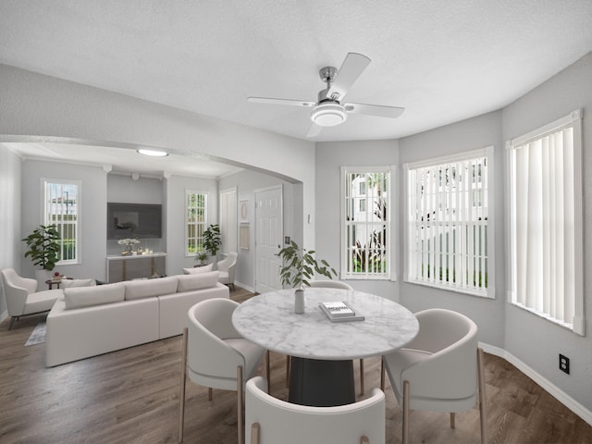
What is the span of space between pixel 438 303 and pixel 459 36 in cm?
292

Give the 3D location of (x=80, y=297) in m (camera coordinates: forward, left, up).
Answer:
(2.85, 2.28, -0.79)

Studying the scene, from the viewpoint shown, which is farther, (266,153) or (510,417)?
(266,153)

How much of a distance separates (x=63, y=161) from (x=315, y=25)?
6.12 meters

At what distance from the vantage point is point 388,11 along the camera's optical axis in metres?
1.56

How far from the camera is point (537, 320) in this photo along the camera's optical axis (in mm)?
2480

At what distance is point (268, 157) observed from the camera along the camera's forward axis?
3.65m

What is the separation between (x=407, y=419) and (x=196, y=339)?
4.20 feet

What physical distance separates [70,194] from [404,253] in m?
6.53

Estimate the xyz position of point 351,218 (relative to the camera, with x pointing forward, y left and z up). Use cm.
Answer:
(404, -82, 5)

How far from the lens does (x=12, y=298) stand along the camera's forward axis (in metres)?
3.55

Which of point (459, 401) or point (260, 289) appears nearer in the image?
point (459, 401)

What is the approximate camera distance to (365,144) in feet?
13.1

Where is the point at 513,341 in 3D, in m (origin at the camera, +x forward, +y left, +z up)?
(2.78, -2.24, -1.23)

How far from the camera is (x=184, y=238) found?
23.0 feet

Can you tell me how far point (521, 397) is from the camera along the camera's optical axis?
7.31 feet

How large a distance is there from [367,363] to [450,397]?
1.46 meters

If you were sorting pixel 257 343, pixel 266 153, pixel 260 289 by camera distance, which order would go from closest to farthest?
pixel 257 343, pixel 266 153, pixel 260 289

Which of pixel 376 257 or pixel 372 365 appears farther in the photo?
pixel 376 257

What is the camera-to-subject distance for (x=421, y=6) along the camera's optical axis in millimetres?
1527

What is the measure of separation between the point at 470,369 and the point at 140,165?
21.5ft

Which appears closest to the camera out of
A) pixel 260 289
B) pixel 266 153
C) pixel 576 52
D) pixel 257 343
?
pixel 257 343

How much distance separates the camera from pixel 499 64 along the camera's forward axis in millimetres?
2090
